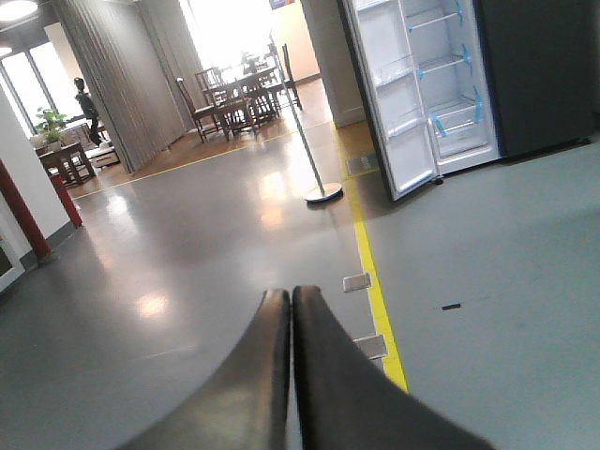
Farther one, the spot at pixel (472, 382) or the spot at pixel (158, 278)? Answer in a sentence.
Of the spot at pixel (472, 382) and the spot at pixel (158, 278), the one with the larger depth is the spot at pixel (158, 278).

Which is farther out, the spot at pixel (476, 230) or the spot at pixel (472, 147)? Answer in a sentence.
Ranking the spot at pixel (476, 230) and the spot at pixel (472, 147) by depth, the farther comes out as the spot at pixel (472, 147).

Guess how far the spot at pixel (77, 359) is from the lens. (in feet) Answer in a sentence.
The camera sees the spot at pixel (77, 359) at a depth of 7.6 ft.

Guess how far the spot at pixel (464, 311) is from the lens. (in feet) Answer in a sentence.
As far as I can tell, the spot at pixel (464, 311) is 5.7 ft from the camera.

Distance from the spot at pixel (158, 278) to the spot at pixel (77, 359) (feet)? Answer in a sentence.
The spot at pixel (77, 359) and the spot at pixel (158, 278) are 2.3 ft apart.

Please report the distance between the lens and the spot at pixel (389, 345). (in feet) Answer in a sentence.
The spot at pixel (389, 345) is at a depth of 5.5 ft.

